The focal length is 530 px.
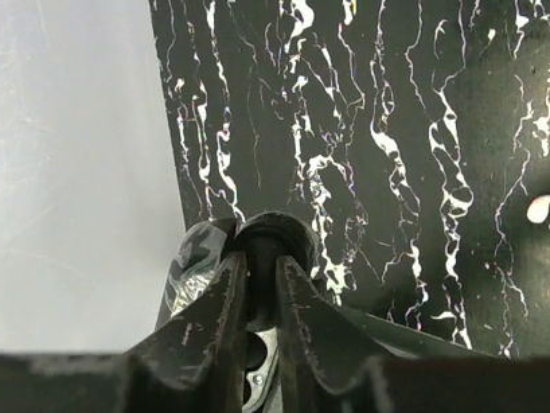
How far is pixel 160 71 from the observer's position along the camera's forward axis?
25.30 inches

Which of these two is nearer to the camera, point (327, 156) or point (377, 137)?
point (377, 137)

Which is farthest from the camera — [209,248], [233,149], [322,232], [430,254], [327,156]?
[233,149]

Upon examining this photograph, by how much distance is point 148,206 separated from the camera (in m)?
0.713

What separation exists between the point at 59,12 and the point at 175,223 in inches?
11.84

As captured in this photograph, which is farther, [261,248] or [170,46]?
[170,46]

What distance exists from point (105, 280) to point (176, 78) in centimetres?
27.7

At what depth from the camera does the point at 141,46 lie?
0.649 metres

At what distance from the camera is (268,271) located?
149 millimetres

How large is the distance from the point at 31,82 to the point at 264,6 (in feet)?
0.915

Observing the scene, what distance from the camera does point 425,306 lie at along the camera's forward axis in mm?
472

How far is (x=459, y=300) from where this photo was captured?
0.446m

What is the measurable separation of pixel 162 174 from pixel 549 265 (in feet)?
1.585

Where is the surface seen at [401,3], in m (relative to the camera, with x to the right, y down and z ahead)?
(0.097, -0.156, 0.402)

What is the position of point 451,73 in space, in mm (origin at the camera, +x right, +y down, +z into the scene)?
(131, -99, 391)

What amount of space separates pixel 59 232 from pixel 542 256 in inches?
20.36

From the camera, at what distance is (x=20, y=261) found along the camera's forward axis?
60.4 cm

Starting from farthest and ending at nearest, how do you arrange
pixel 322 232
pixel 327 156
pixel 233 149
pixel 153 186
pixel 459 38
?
pixel 153 186 → pixel 233 149 → pixel 322 232 → pixel 327 156 → pixel 459 38

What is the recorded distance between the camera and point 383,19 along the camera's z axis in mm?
416

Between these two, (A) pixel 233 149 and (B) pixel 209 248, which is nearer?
(B) pixel 209 248

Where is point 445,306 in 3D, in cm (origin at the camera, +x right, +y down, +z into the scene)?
(14.7, 8.6, 45.7)

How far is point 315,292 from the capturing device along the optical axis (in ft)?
0.371

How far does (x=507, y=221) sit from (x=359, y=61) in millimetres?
175
